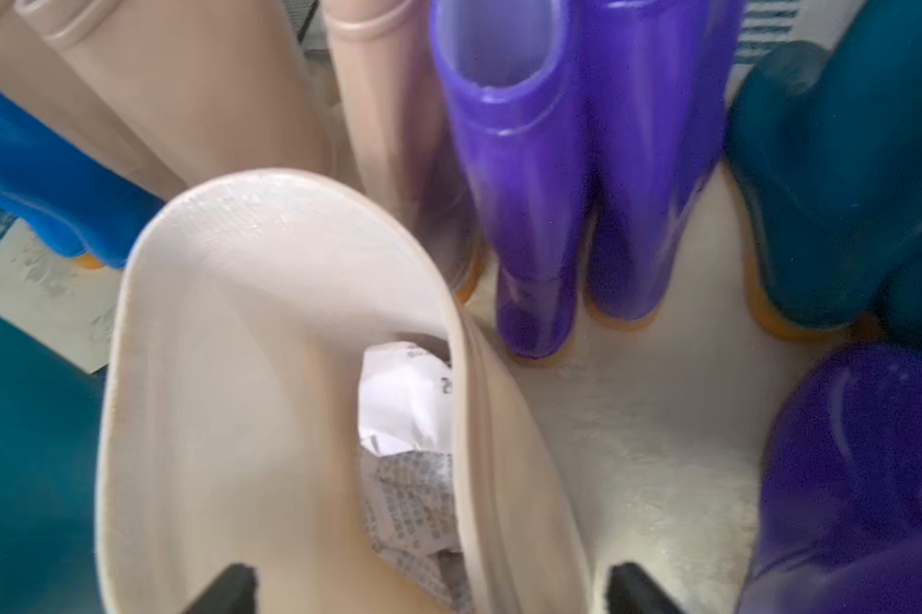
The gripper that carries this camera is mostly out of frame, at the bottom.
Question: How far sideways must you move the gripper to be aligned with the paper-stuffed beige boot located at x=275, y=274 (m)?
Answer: 0.064 meters left

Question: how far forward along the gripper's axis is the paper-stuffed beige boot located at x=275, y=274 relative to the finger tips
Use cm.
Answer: approximately 11.8 centimeters

